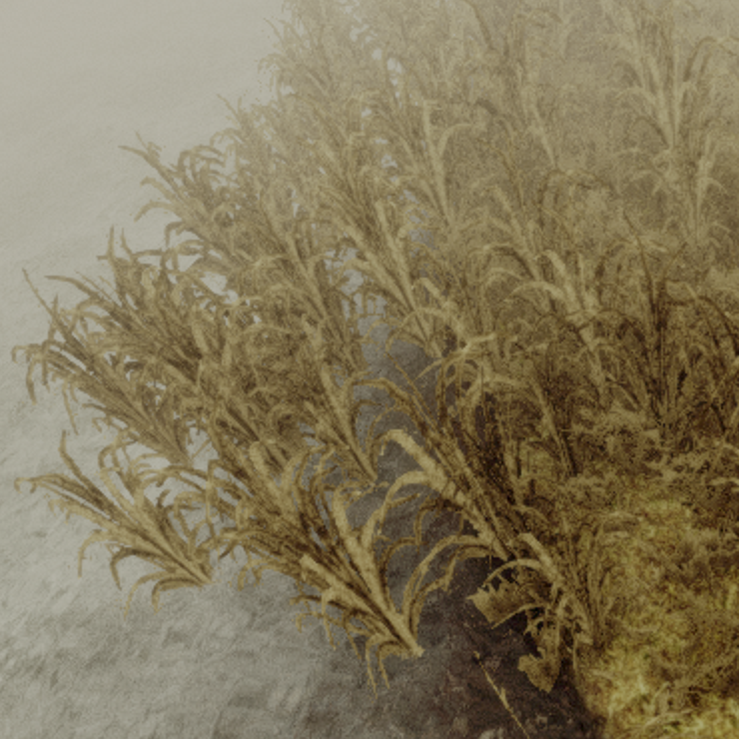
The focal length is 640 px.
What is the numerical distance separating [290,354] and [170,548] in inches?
63.3

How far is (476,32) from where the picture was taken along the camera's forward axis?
8725mm

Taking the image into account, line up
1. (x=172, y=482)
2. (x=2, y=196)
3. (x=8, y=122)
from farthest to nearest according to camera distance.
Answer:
(x=8, y=122)
(x=2, y=196)
(x=172, y=482)

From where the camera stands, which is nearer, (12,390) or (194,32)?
(12,390)

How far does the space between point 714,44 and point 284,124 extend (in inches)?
202

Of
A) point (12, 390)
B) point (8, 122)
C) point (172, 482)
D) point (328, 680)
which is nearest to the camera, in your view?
point (328, 680)

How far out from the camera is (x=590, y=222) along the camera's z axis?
18.2 ft

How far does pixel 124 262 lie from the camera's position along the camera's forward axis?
542 centimetres

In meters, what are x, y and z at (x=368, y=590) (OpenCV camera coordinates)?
(0.02, 1.19, 3.54)

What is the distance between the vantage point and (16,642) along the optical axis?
5339 mm

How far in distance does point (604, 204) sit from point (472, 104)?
5.62 feet

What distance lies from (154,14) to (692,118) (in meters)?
25.2

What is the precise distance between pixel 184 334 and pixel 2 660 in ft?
9.57

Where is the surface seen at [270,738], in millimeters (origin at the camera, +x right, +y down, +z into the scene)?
(-541, 2150, 3927)

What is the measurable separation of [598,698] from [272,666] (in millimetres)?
2048

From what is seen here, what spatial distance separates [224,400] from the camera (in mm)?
4713

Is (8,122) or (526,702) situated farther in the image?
(8,122)

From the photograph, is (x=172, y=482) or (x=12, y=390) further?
(x=12, y=390)

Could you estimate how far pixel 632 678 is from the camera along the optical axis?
3.24 m

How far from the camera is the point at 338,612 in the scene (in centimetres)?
430

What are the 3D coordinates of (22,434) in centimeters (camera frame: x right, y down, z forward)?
(-358, 67, 739)

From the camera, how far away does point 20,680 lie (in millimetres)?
5055

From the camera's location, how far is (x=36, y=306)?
9581mm
